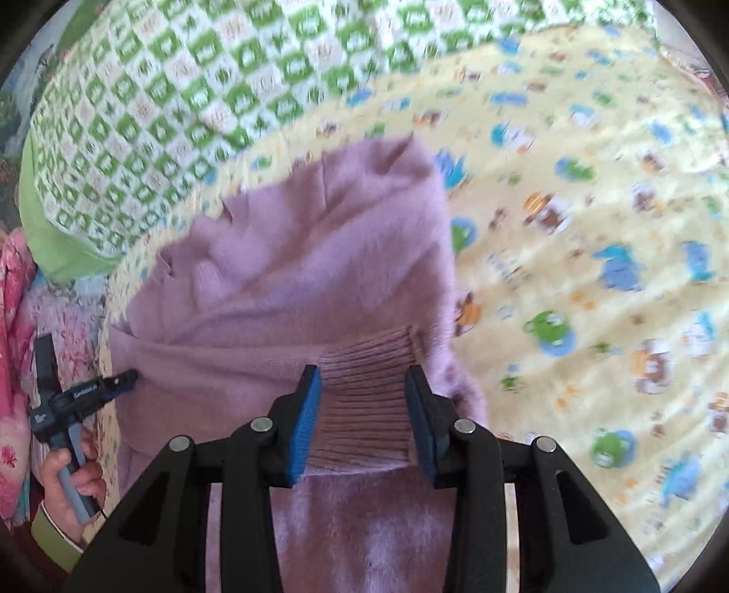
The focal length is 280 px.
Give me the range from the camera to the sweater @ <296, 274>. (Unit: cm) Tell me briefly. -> 18.9 cm.
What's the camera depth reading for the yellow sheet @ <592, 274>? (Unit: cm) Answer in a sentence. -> It's about 12.6 cm away.
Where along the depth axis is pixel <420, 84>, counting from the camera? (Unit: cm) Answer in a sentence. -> It's about 22.7 cm away.
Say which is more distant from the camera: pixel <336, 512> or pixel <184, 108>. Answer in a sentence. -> Pixel <184, 108> is the farther one.
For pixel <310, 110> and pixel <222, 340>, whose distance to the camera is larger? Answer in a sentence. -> Pixel <310, 110> is further away.
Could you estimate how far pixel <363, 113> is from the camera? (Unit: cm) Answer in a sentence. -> I'd estimate 24.8 cm.
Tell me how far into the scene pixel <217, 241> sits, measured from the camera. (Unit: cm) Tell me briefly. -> Estimated at 25.6 cm.
